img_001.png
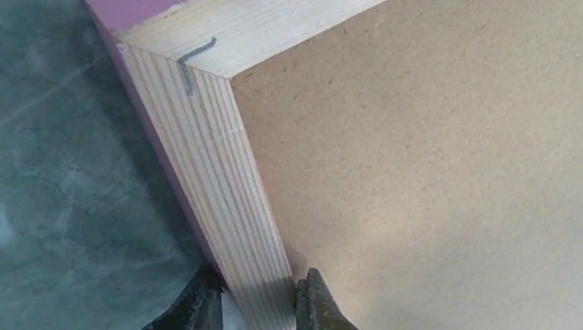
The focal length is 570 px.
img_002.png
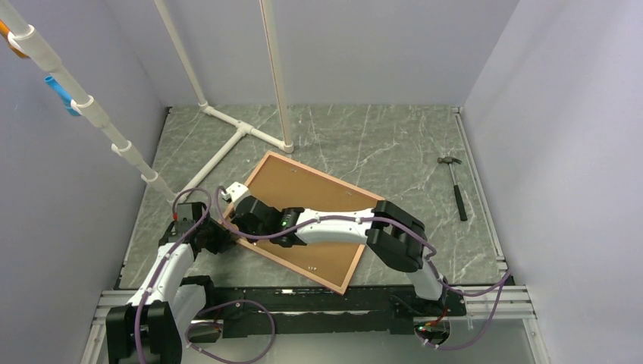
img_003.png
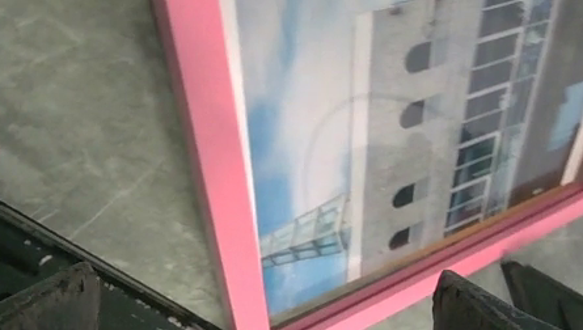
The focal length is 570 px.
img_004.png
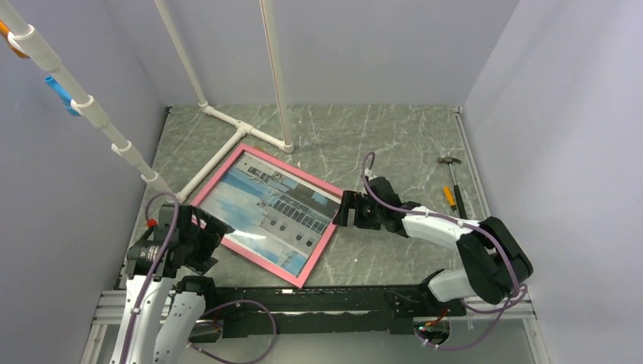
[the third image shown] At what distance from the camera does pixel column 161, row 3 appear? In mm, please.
215 millimetres.
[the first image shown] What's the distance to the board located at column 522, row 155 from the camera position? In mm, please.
175 millimetres.
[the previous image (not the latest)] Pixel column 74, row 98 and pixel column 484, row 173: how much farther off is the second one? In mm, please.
164 millimetres.
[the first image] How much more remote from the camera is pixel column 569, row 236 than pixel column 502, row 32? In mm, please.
89 millimetres.
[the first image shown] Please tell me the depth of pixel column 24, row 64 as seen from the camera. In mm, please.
98 millimetres.
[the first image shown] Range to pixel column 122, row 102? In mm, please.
111 millimetres.
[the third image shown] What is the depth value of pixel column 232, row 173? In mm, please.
269 millimetres.
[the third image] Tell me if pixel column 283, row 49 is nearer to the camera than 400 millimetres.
Yep.
